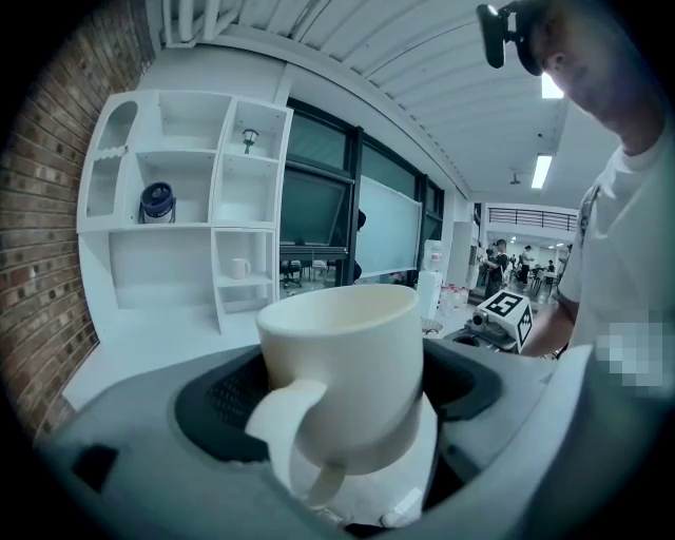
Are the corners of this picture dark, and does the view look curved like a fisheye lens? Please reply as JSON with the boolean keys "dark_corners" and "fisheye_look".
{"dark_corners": true, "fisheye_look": true}
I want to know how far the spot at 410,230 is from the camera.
2.62m
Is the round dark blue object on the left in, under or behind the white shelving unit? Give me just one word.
In
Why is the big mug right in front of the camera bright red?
It isn't red; the big mug in front is a plain cream-white.
